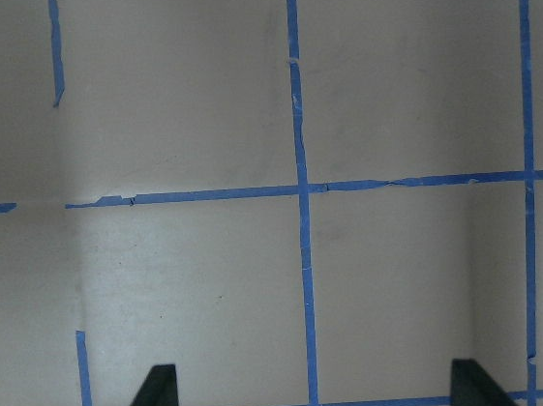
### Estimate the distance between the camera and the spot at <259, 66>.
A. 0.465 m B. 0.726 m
A.

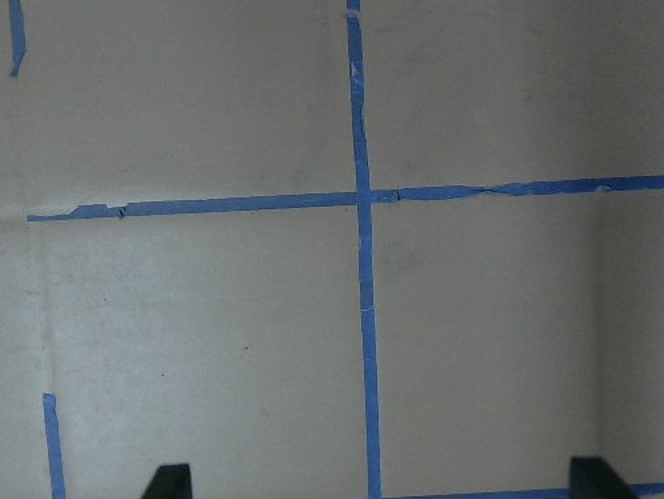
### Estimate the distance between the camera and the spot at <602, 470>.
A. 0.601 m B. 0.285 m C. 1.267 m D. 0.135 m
D.

